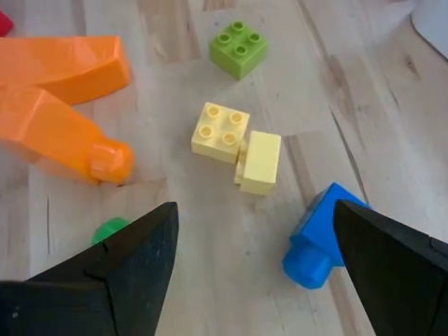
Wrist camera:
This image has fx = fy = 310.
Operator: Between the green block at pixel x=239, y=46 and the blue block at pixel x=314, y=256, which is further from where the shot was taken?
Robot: the green block
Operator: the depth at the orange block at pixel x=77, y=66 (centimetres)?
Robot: 19.7 cm
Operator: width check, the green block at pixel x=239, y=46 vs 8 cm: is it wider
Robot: no
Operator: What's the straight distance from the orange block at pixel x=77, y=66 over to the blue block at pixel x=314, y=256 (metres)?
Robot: 0.188 m
